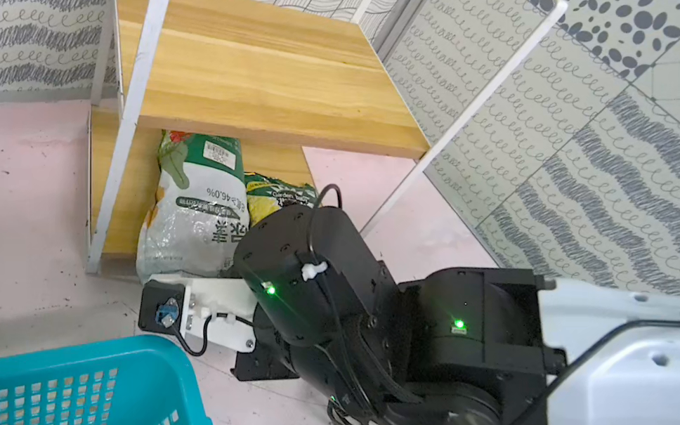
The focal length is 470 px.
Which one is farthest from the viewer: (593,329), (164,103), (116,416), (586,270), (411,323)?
(586,270)

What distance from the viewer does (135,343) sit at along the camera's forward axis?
12.91 inches

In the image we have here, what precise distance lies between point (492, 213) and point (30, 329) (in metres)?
0.723

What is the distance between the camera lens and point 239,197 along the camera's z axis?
0.503 meters

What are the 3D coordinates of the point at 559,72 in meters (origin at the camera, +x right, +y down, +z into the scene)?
(0.299, -0.191, 0.764)

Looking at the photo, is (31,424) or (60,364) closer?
(60,364)

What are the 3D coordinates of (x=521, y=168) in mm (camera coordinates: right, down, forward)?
(268, -68, 828)

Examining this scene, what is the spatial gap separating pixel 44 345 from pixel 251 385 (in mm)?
201

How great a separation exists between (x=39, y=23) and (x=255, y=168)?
31.5cm

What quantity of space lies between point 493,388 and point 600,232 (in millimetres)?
573

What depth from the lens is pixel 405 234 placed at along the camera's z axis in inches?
28.92

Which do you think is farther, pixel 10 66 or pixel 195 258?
pixel 10 66

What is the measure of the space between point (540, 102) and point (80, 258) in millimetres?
681

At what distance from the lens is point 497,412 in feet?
0.893

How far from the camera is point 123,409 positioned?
35.6 cm

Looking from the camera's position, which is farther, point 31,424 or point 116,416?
point 116,416

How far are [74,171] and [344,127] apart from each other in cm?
31.8

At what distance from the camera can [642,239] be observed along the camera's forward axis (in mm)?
739

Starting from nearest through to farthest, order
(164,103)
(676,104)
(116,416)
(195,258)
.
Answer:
(164,103)
(116,416)
(195,258)
(676,104)

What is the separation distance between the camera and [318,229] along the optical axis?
274 millimetres

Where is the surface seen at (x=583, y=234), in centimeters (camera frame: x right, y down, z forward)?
(33.1, 2.5, 78.8)

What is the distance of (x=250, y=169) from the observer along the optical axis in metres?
0.596

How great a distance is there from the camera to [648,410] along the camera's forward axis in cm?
27.1
